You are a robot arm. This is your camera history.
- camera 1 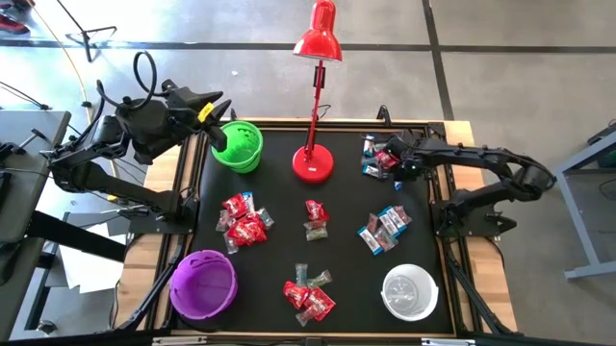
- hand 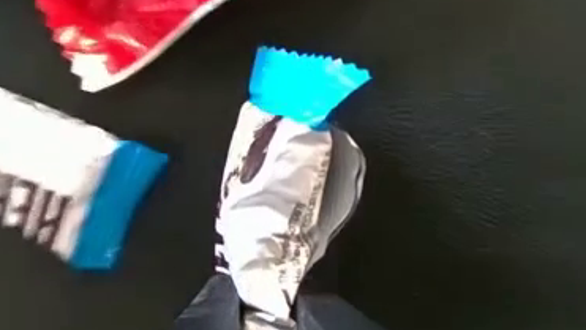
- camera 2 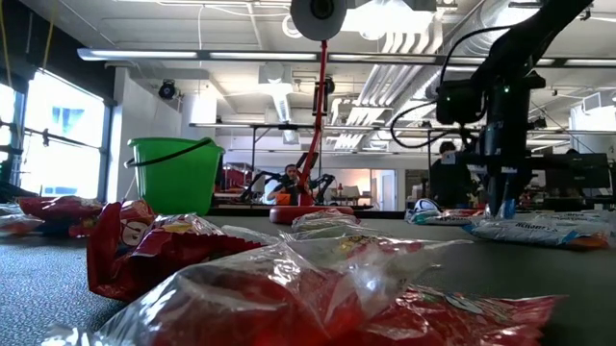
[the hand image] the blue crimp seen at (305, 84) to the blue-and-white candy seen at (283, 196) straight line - 2 centimetres.
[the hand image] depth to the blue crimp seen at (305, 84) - 10 centimetres.
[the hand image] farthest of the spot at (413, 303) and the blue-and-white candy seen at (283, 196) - The spot at (413, 303).
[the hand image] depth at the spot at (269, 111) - 10 centimetres.
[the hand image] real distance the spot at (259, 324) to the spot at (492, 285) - 6 centimetres.
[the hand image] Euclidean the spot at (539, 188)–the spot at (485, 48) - 3 centimetres.
